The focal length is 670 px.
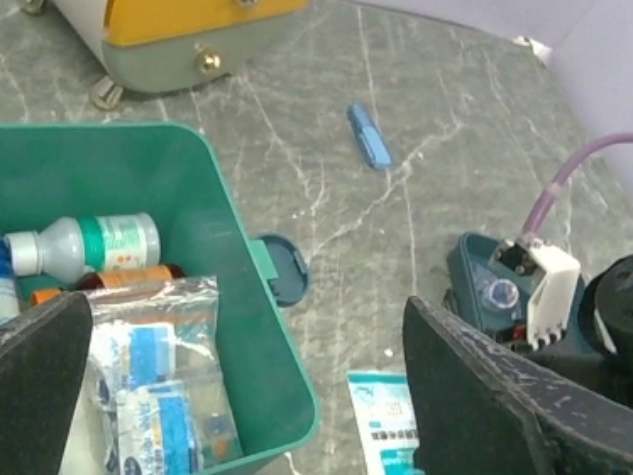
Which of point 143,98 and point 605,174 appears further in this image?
point 605,174

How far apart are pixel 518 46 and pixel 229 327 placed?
0.794 m

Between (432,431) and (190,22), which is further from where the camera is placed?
(190,22)

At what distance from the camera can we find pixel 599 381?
1.323 feet

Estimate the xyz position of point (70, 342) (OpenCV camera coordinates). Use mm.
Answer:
(-51, 22, 133)

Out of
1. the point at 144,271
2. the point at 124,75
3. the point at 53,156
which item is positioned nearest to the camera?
the point at 53,156

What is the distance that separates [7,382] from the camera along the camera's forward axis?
102 mm

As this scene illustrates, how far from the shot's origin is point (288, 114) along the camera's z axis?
2.223ft

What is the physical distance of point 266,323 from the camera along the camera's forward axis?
37.9cm

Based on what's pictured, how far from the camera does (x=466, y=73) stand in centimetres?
90.0

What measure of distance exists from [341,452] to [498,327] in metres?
0.224

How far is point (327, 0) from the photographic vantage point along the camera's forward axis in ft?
2.765

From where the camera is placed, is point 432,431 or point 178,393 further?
point 178,393

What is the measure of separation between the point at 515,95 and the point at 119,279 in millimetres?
680

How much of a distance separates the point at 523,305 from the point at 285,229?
10.02 inches

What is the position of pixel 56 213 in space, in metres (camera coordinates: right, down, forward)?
(-0.176, -0.016, 0.436)

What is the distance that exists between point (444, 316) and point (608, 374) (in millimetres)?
319

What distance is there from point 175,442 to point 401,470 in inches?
8.24

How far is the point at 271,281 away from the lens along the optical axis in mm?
387

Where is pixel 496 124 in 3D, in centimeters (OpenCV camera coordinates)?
(22.8, -14.5, 85.8)

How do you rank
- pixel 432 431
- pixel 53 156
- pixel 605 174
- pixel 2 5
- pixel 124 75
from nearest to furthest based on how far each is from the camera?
pixel 432 431, pixel 53 156, pixel 124 75, pixel 2 5, pixel 605 174

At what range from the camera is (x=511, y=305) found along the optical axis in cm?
64.3

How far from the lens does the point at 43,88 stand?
1.795ft
